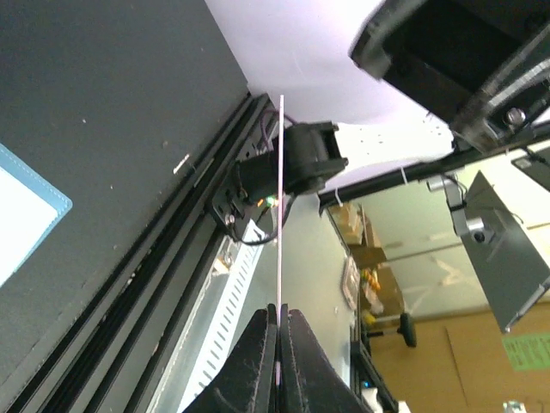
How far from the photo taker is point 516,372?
3191mm

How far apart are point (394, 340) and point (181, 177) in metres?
4.154

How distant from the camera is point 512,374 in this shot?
319.2 cm

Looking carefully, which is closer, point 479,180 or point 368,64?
point 368,64

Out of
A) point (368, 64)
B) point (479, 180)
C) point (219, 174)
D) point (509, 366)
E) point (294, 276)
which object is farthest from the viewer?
point (509, 366)

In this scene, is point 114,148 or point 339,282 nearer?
point 114,148

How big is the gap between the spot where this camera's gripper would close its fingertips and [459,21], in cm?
16.1

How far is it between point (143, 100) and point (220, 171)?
13.6cm

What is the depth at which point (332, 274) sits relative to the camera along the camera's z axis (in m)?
0.782

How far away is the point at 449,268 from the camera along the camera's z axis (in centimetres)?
365.3

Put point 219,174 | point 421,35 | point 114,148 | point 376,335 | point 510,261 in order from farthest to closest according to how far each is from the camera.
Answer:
point 376,335 > point 510,261 > point 219,174 > point 114,148 > point 421,35

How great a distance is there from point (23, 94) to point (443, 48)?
281 mm

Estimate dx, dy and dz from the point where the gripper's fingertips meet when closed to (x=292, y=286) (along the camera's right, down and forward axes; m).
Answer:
(0.027, 0.095, 0.472)

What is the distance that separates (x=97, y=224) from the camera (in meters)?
0.271

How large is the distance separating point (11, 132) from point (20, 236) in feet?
0.257

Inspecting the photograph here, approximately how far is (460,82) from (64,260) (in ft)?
0.901

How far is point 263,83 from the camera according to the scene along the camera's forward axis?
0.715m

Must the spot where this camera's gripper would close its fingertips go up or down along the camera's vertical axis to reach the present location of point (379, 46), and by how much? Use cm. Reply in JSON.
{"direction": "up", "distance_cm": 9.8}

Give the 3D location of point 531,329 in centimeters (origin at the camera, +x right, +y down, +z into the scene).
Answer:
(262.1, 122.6, 342.0)

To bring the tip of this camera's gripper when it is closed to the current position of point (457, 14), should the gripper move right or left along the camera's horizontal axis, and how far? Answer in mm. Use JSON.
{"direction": "right", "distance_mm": 84}

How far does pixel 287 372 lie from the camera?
62mm

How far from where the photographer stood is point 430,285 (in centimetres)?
382.0

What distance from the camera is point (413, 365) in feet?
11.912

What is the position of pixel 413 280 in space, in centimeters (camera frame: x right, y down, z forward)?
(157.6, 80.7, 384.0)

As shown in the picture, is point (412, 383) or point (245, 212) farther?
point (412, 383)

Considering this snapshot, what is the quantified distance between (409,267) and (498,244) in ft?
10.318

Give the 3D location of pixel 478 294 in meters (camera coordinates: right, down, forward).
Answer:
(2.263, 0.953, 3.739)
